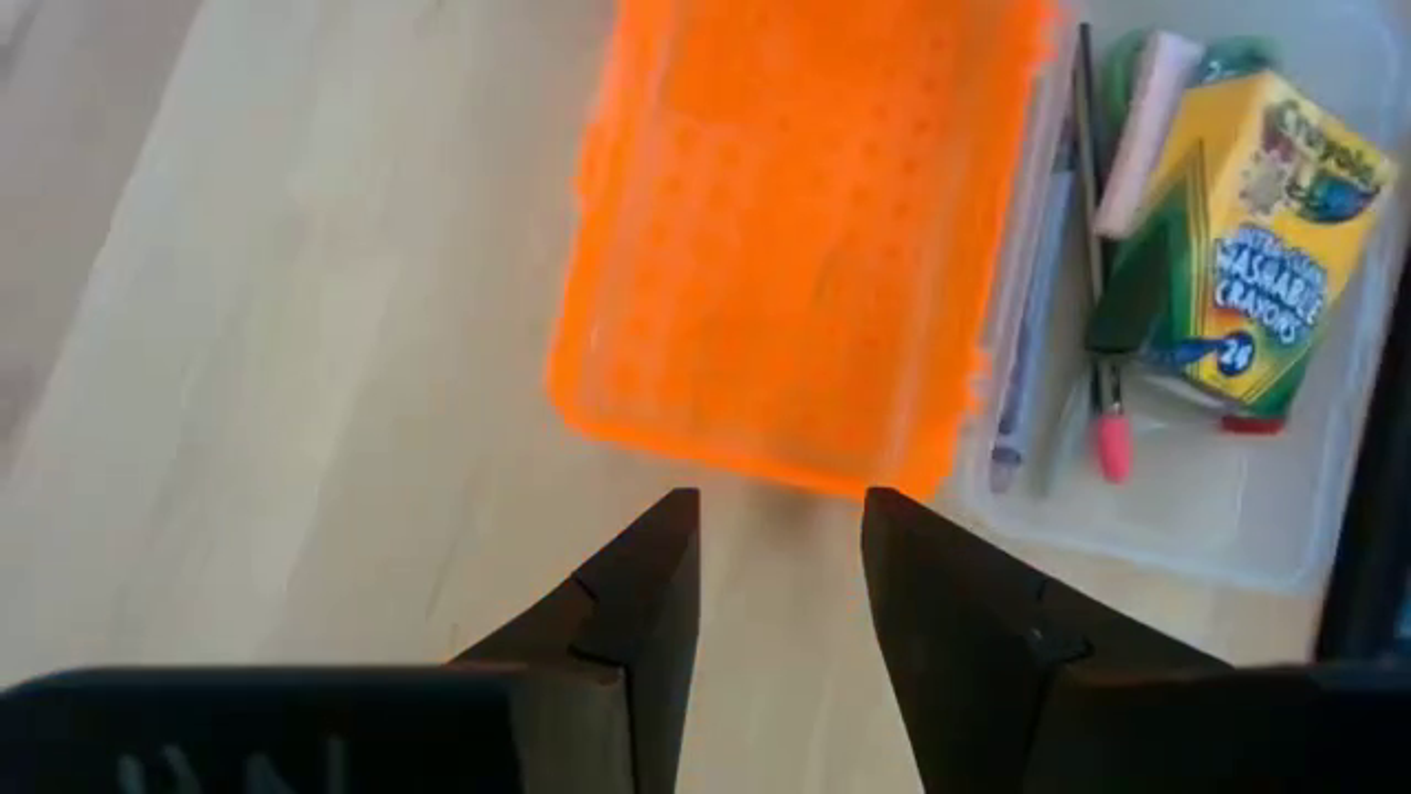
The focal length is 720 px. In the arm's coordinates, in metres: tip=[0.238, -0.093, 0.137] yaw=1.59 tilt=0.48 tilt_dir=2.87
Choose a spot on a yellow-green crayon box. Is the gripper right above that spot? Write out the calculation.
Yellow-green crayon box: at (1246, 210)
Spot straight below the gripper: (681, 503)
Offset right in the picture ≈ 0.184 m
Offset up in the picture ≈ 0.096 m
Picture right, in the arm's axes = (cos(yaw), sin(yaw)) = (cos(1.59), sin(1.59)) = (-0.019, 1.000)
Picture up, in the arm's axes = (-sin(yaw), cos(yaw)) = (-1.000, -0.019)
Move = offset right × picture right + offset up × picture up = 0.184 × (-0.019, 1.000) + 0.096 × (-1.000, -0.019) = (-0.099, 0.182) m
New position = tip + move = (0.238, -0.093) + (-0.099, 0.182) = (0.139, 0.089) m
Length of the move = √((-0.099)² + 0.182²) = 0.207 m
Lined up (within 0.02 m)? 0.207 ≥ 0.02, so no
